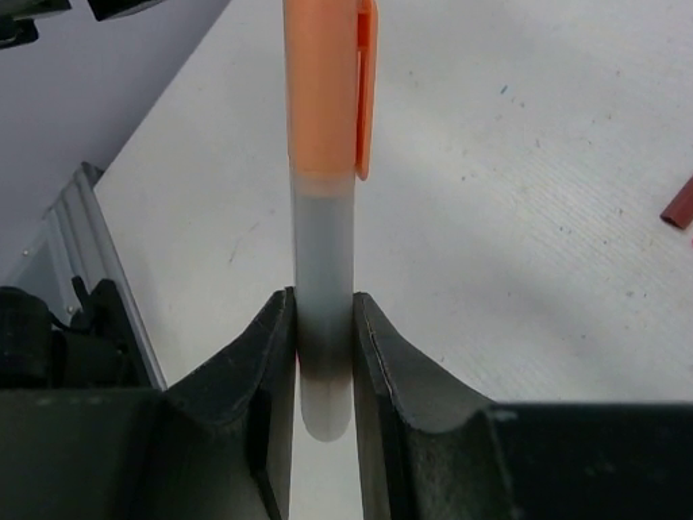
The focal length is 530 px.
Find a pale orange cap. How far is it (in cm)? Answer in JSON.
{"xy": [328, 16], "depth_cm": 9.8}
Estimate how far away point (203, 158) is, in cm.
51.9
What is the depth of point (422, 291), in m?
0.333
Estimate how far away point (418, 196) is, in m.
0.357
